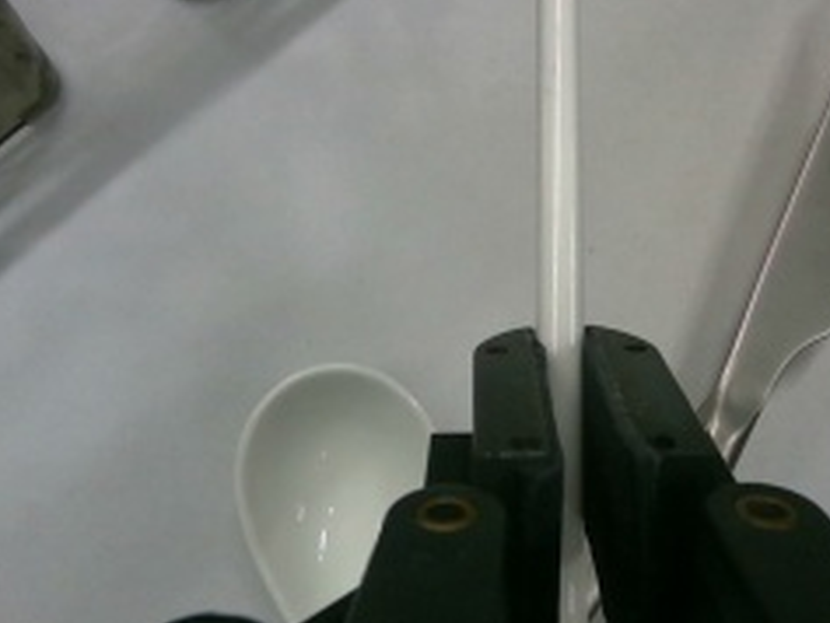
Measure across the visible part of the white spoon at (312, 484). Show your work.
Real size ≈ 4.9 cm
Endpoints: (257, 569), (384, 376)
Apparent size = √((384 - 257)² + (569 - 376)²) = 231 px
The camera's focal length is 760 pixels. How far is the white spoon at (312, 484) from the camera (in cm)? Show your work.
Depth = focal length · real size / apparent size = 760 · 4.9 / 231 = 16.1 cm
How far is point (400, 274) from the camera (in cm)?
18.3
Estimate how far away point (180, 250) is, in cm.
17.9
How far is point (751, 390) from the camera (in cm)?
17.2
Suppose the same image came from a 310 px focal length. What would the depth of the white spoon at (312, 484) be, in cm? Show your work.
Depth = focal length · real size / apparent size = 310 · 4.9 / 231 = 6.6 cm
